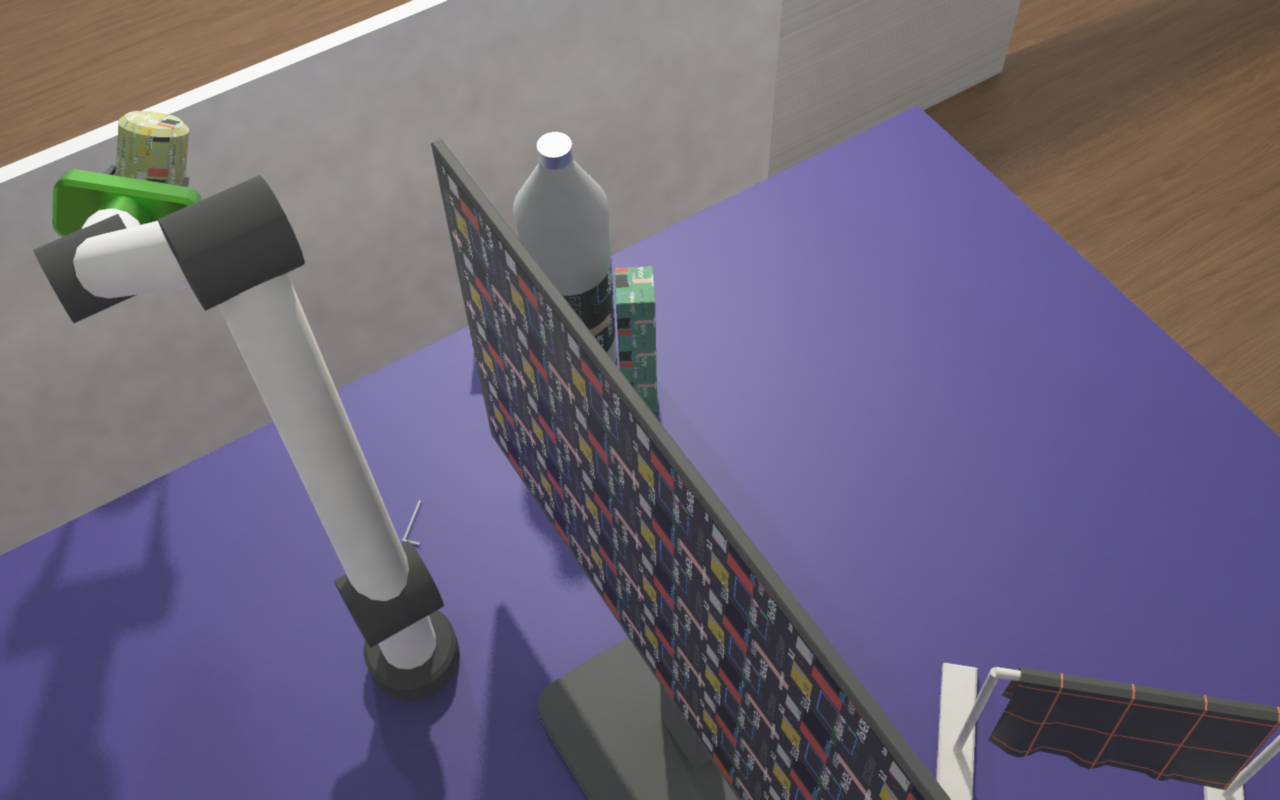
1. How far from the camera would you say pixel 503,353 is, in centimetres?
101.0 cm
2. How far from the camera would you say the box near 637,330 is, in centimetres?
126.4 cm
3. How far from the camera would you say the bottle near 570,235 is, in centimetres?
120.4 cm
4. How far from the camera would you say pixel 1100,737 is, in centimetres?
105.4 cm
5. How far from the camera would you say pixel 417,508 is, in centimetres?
131.5 cm
